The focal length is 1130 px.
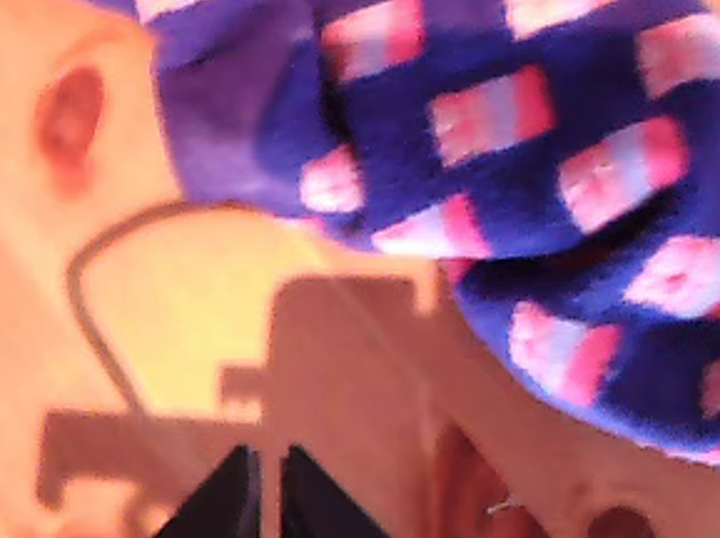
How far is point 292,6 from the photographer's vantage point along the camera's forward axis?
221 mm

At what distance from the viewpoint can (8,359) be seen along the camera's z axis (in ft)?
0.832

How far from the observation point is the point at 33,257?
256 millimetres

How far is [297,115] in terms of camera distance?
0.703 feet

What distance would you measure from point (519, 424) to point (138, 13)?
0.375 feet

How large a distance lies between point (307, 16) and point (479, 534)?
0.357 feet

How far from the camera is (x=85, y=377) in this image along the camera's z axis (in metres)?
0.250

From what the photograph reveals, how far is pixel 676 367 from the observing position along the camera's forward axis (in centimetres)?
20.2

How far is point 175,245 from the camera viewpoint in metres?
0.251

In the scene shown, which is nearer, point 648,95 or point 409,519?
point 648,95

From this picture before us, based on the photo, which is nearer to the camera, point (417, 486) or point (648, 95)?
point (648, 95)

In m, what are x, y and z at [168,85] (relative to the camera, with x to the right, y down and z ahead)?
(-0.039, -0.037, 0.226)

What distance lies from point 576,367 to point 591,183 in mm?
33

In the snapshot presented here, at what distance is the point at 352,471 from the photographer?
23.8 cm

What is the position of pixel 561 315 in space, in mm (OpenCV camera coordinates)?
(36, 8, 208)

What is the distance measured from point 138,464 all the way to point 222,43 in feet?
0.306

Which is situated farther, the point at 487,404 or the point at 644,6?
the point at 487,404

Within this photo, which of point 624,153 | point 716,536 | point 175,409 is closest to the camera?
point 624,153

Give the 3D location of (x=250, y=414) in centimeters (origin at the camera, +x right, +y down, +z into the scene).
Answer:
(-2.4, 3.1, 24.3)

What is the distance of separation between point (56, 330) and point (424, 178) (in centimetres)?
9.5

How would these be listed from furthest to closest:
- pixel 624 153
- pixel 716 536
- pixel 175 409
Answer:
pixel 175 409
pixel 716 536
pixel 624 153

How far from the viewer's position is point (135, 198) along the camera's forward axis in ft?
0.832
